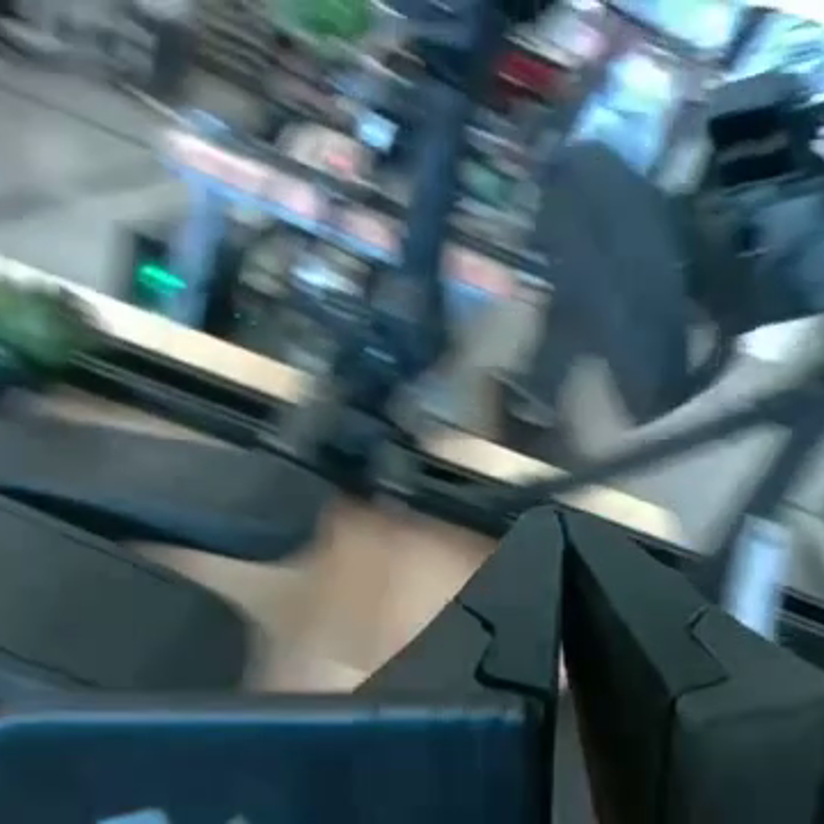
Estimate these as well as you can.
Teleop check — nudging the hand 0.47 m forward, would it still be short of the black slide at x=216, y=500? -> Nope.
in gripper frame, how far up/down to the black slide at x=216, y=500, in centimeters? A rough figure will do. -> 13 cm down.
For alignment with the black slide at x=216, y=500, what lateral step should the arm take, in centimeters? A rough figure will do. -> 17 cm left.
